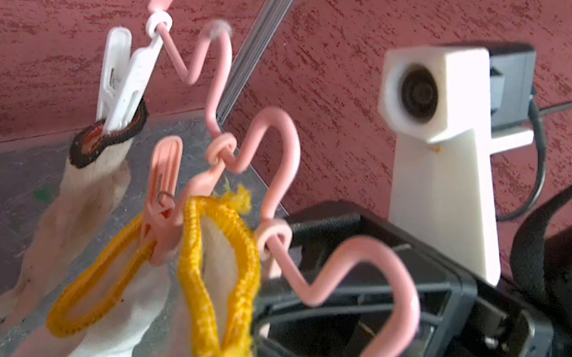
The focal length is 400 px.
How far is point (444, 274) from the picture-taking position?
5.91 inches

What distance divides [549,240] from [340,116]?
547mm

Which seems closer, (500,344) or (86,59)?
(500,344)

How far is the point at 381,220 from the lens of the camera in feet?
0.630

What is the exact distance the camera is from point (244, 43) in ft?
2.615

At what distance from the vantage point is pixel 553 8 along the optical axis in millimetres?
546

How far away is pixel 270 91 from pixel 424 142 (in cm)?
66.9

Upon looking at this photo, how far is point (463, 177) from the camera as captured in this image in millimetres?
166

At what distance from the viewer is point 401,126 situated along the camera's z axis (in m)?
0.169

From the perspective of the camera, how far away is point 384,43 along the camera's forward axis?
672mm

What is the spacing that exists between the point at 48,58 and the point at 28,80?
4.2 centimetres

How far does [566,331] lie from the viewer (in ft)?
0.669

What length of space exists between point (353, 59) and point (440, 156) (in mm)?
569

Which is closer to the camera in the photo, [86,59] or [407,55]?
[407,55]

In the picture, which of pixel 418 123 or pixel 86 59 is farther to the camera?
pixel 86 59

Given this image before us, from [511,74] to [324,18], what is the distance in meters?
0.606

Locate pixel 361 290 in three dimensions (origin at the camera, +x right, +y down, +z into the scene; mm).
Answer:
(22, 32, 136)

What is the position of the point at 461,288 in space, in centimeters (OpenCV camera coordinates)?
(5.6, 3.3, 14.8)

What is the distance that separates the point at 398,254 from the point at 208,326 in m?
0.099

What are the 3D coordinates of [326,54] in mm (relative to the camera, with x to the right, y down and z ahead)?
(67, -212, 734)

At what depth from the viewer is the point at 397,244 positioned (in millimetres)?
175
